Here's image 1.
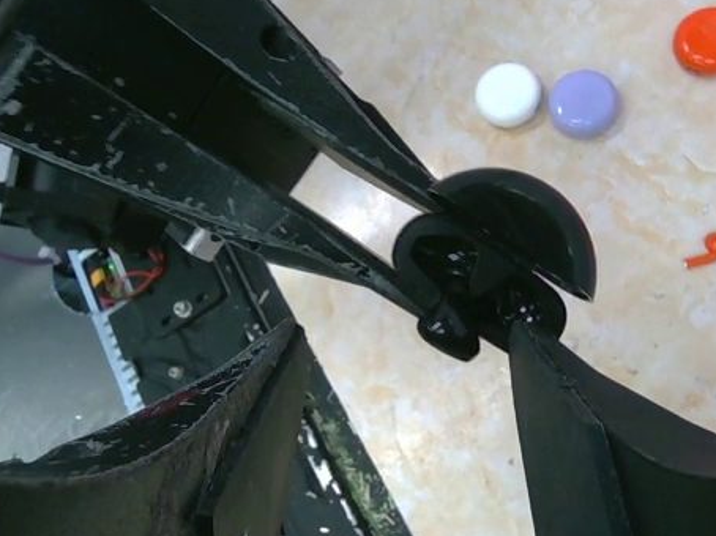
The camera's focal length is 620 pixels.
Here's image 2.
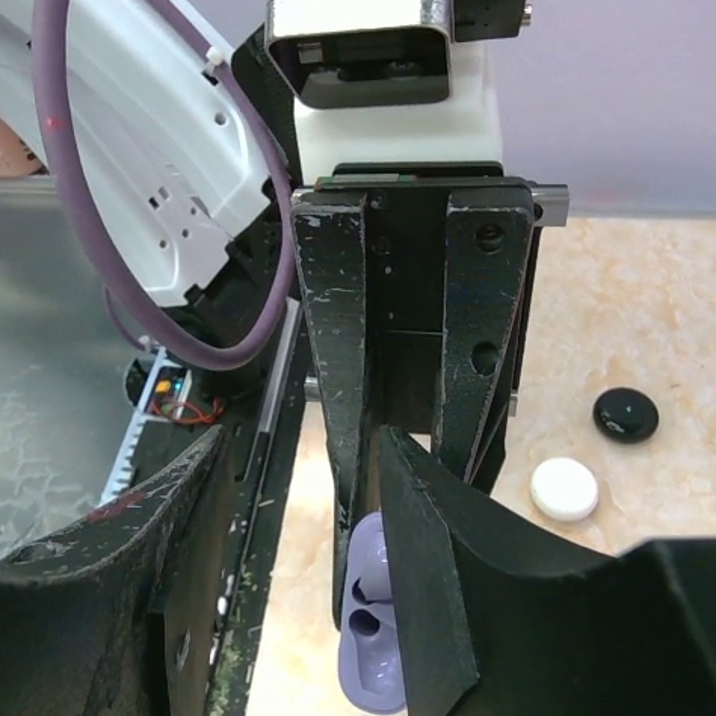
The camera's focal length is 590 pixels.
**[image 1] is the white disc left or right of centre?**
right

